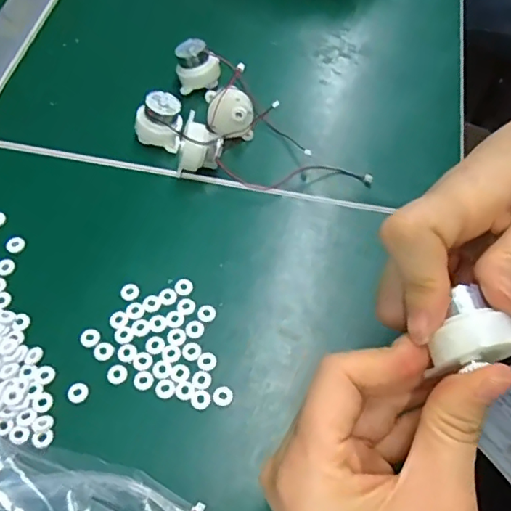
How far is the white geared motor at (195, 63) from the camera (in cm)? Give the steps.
Opposite edges: (190, 38), (190, 93)
Real size ≈ 4.2 cm
Apparent size = 93 − 38 = 55 px
Focal length ≈ 540 px
Distance = focal length × real size / apparent size = 540 × 4.2 / 55 = 41.2 cm
